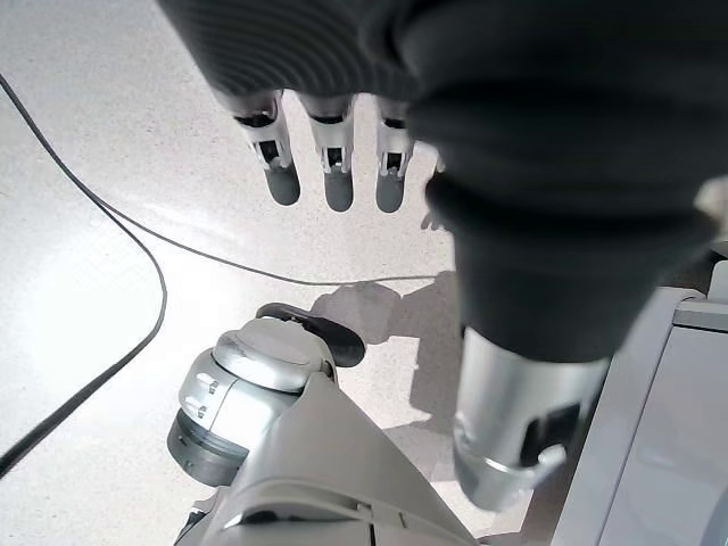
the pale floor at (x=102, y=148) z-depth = 22 in
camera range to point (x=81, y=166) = 21 in
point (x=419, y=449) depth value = 25 in
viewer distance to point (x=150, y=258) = 22 in
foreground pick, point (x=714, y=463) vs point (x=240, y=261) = point (x=714, y=463)
